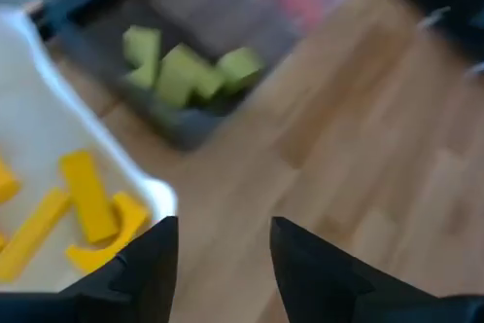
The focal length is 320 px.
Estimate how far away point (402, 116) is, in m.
0.397
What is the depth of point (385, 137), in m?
0.377
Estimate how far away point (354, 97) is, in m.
0.386
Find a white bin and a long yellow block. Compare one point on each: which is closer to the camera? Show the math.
White bin: at (2, 91), depth ≈ 27.3 cm
Long yellow block: at (95, 214), depth ≈ 24.8 cm
Depths: 24.8 < 27.3
Closer to the camera: long yellow block
